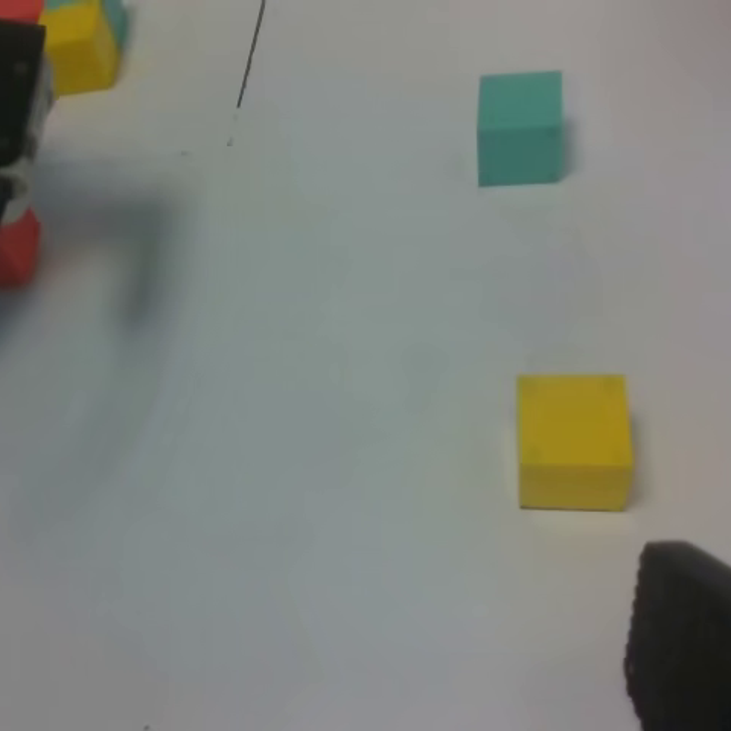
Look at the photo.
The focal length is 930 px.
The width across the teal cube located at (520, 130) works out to 0.039 m.
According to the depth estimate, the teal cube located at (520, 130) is 0.434 m from the camera.
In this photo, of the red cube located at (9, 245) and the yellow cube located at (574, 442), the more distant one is the red cube.
